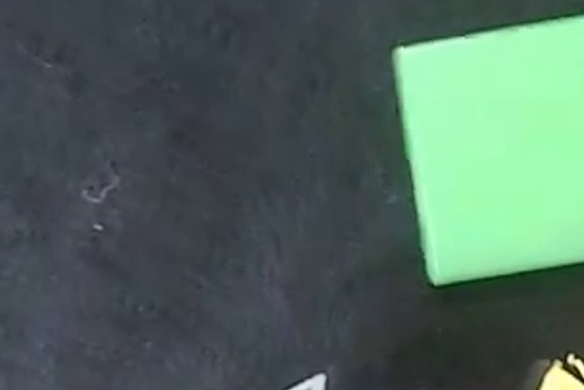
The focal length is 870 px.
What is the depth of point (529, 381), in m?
0.143
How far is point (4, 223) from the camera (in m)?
0.138
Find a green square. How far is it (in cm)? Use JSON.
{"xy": [525, 118], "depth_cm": 12.5}
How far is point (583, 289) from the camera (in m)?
0.140
